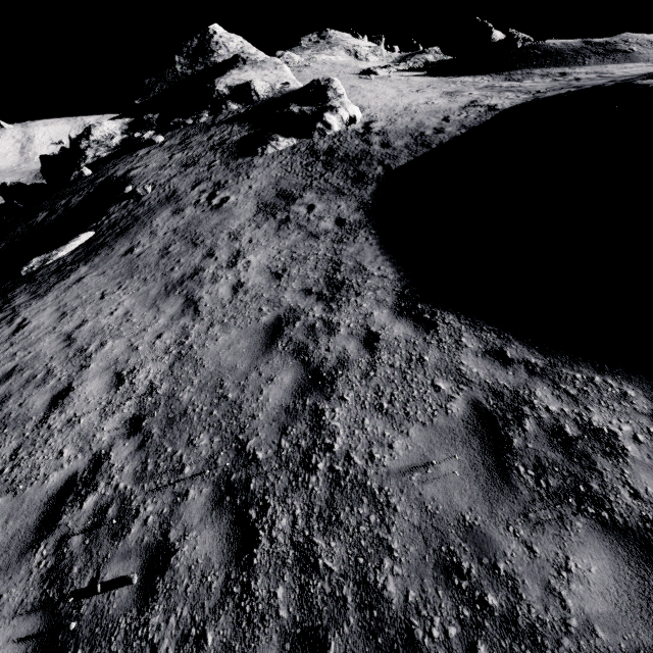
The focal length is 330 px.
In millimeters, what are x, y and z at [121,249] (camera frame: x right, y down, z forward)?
(-7352, -2769, 11734)

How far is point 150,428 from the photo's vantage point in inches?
206

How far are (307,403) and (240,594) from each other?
228 cm

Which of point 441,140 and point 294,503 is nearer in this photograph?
point 294,503

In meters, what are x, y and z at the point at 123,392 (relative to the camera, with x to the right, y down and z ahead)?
(-3.68, 1.20, 5.93)

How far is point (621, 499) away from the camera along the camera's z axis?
321 centimetres

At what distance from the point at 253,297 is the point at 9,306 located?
315 inches

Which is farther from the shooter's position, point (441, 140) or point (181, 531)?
point (441, 140)

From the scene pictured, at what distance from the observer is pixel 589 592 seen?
2.74 m

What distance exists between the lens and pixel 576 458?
3.58 meters

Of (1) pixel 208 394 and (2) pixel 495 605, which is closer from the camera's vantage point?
(2) pixel 495 605

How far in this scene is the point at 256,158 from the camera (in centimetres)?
1752

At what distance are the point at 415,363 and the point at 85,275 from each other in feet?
36.1

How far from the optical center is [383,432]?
426 cm

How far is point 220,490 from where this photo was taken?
4.16 meters

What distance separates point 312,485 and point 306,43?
6551 cm

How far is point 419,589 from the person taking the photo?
3.02 metres

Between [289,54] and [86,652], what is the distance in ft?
177

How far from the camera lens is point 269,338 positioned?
6297mm

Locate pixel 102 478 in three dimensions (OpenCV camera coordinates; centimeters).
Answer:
(-322, 218, 469)

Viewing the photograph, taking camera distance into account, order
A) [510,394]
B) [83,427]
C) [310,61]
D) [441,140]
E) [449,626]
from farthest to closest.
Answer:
1. [310,61]
2. [441,140]
3. [83,427]
4. [510,394]
5. [449,626]

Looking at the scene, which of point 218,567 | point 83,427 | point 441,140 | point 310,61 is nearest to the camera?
point 218,567

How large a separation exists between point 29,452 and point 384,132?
18.7 metres
